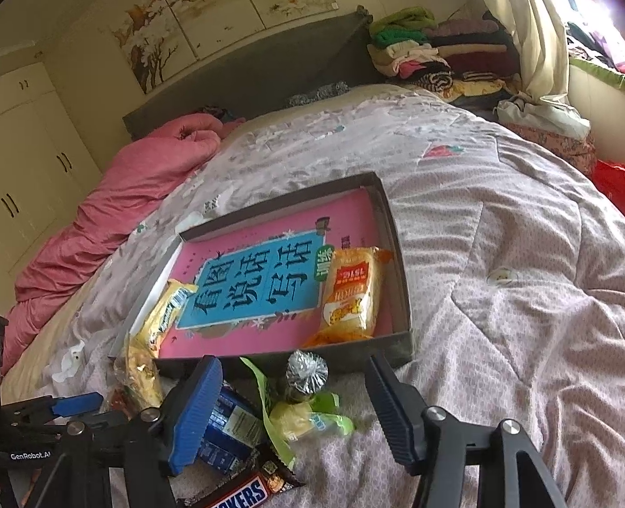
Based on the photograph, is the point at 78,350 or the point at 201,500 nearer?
the point at 201,500

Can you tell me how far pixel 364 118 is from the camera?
0.724m

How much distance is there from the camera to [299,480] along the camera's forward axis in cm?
12.7

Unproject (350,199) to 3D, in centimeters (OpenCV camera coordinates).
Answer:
(4.6, -6.5, 32.5)

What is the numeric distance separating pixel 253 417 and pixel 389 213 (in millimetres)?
201

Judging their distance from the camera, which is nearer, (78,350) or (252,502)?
(252,502)

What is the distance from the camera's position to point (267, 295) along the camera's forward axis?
0.255 meters

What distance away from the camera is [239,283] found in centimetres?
28.6

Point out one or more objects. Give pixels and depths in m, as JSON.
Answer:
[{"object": "blue packet", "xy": [227, 423], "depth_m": 0.146}, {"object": "foil-topped snack", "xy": [305, 371], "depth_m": 0.143}, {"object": "rumpled pink-grey quilt", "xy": [522, 288], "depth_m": 0.175}, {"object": "green packet", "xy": [303, 418], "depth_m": 0.147}]

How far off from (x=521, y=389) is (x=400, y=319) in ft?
0.316

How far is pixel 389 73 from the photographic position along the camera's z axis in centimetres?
141.1

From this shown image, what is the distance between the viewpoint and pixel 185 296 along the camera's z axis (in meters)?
0.294

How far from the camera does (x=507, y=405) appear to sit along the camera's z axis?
113mm

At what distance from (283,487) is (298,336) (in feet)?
0.376

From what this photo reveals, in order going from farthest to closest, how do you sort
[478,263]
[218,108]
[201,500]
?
[218,108], [478,263], [201,500]

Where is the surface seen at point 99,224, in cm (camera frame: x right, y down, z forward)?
(-61.2, -10.8, 62.3)

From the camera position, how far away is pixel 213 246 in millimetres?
376

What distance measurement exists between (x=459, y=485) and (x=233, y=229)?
0.384 metres
